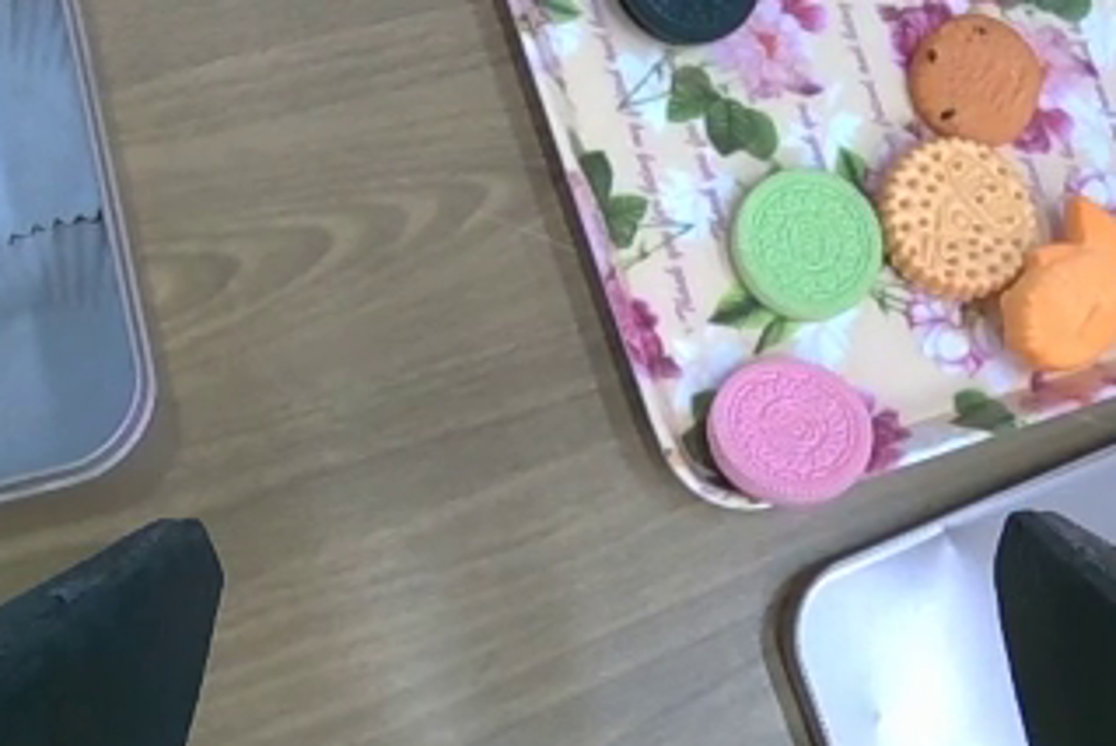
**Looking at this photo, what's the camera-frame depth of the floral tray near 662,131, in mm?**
397 mm.

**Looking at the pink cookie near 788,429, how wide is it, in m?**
0.04 m.

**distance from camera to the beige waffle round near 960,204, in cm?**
40 cm.

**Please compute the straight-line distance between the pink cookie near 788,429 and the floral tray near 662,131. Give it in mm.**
95 mm.

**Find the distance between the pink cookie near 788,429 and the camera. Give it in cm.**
37 cm.

